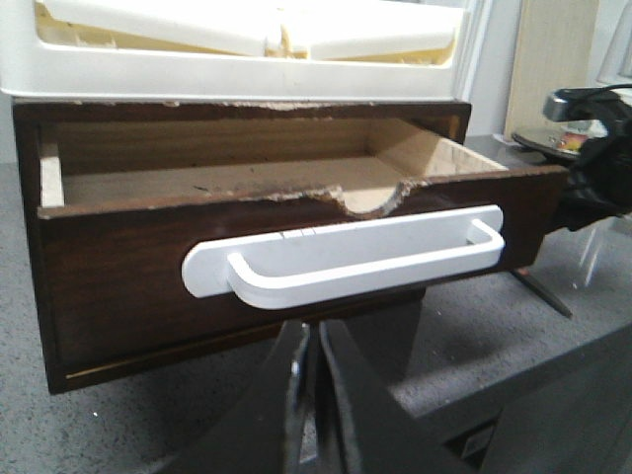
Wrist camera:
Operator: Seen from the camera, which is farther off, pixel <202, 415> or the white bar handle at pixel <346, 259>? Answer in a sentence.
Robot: Ranking pixel <202, 415> and the white bar handle at pixel <346, 259> by depth, the farther comes out as pixel <202, 415>.
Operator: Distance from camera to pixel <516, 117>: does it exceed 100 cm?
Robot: yes
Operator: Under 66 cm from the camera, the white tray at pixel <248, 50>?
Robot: yes
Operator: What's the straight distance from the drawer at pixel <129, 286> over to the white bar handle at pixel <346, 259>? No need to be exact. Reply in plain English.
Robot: Straight-line distance, the drawer at pixel <129, 286> to the white bar handle at pixel <346, 259>: 11 cm.
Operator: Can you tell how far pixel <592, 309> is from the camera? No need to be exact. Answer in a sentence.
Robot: Relative to the camera, pixel <592, 309> sits at a depth of 55 cm.
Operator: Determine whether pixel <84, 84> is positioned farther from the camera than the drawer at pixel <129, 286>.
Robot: yes
